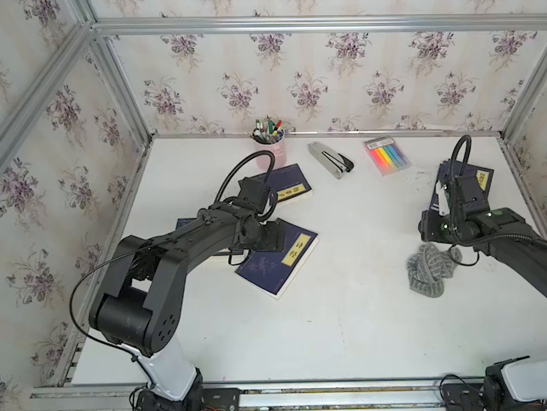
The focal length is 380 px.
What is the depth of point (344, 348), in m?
0.823
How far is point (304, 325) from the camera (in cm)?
85.6
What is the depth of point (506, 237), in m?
0.587
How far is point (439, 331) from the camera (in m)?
0.846
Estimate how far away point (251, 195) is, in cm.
76.7
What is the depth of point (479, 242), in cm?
62.1
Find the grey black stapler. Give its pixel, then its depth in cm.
(337, 168), 112.1 cm
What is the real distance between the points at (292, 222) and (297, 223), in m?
0.016
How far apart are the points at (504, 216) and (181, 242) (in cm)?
51.6
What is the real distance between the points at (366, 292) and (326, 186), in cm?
33.1
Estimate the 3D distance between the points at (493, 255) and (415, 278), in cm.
31.3
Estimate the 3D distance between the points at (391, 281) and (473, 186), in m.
0.347
